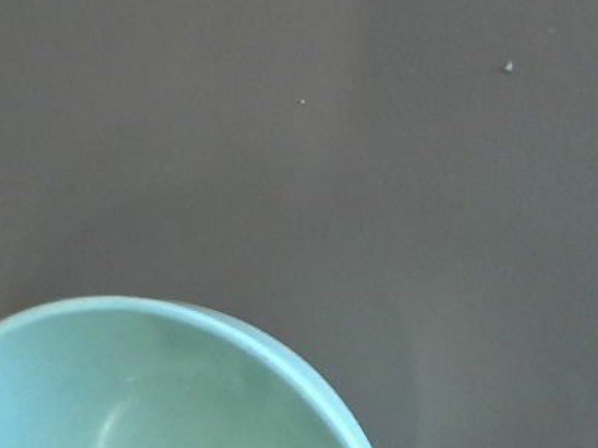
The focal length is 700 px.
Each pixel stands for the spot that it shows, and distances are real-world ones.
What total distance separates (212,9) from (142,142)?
0.154 feet

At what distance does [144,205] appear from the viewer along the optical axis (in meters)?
0.223

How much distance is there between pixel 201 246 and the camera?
219 mm

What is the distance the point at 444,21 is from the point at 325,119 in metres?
0.045

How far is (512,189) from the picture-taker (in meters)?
0.194

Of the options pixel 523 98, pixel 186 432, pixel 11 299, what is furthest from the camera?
pixel 11 299

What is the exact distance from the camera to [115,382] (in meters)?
0.211

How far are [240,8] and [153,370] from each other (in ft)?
0.368

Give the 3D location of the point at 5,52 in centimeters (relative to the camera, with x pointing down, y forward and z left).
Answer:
(-5.7, 23.4, 9.7)

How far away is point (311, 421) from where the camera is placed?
204mm

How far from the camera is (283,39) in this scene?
209mm

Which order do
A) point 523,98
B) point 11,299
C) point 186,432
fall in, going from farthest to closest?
point 11,299 > point 186,432 > point 523,98

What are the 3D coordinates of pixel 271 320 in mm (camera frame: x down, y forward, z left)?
(29, 214, 8)

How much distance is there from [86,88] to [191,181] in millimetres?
47

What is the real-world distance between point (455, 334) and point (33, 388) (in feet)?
0.385

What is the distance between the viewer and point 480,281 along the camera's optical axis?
19.8 cm

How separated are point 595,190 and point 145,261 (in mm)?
136

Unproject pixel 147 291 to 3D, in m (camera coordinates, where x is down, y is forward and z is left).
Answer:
(0.021, 0.224, 0.047)

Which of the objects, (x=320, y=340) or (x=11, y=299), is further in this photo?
(x=11, y=299)

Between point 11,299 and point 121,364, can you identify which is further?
point 11,299

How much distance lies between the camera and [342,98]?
0.205 m

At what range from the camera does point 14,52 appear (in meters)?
0.233

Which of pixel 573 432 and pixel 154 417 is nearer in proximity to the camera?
pixel 573 432
